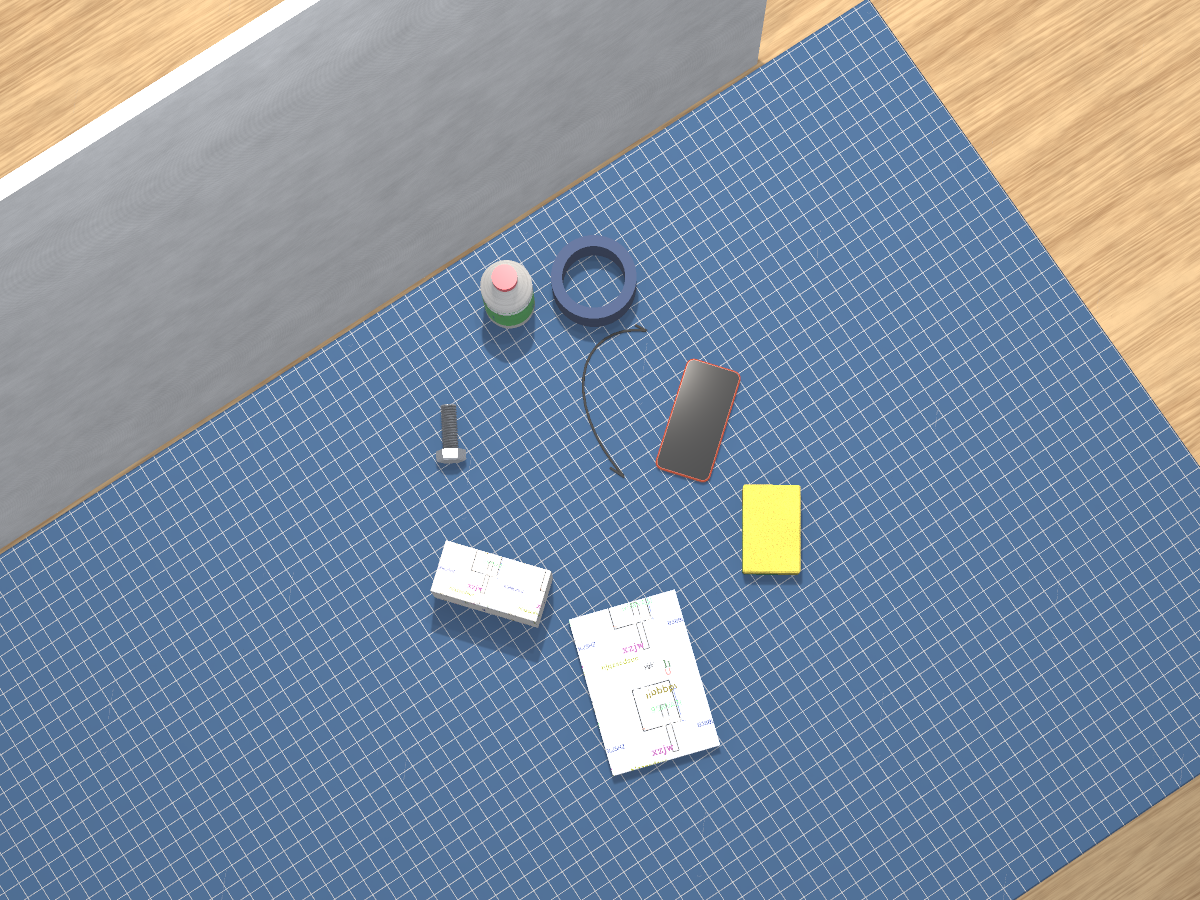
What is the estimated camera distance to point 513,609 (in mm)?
3093

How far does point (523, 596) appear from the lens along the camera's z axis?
3.096 m

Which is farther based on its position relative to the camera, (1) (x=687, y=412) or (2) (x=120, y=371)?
(2) (x=120, y=371)

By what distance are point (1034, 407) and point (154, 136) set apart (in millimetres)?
1102

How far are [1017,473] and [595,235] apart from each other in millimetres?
583

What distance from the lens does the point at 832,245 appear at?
3236 millimetres

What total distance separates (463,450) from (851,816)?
633mm

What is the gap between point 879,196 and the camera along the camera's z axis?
3.246 meters

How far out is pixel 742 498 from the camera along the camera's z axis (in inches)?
124.96

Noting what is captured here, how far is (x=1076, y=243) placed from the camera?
159.15 inches

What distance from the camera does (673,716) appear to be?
312.9cm

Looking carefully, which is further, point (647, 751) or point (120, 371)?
point (120, 371)

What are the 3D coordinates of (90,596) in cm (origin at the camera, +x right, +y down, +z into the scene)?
(-61.0, 17.5, 317.5)

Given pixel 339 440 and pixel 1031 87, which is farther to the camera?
pixel 1031 87

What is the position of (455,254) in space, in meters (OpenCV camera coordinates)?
(-0.220, -0.297, 4.035)

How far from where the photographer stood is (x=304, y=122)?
308.4 cm

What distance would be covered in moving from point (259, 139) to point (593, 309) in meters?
0.447

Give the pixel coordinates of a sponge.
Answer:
[771, 529]
